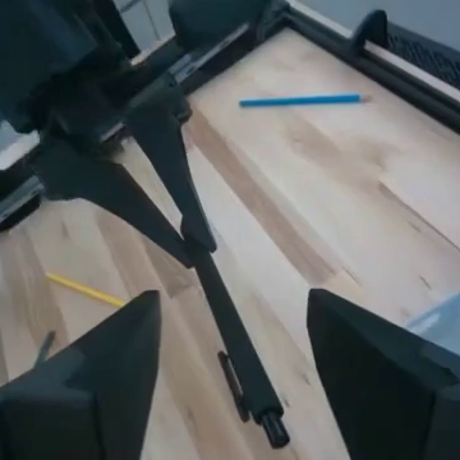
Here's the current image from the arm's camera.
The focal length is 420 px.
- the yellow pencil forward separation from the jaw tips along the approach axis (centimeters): 36.1
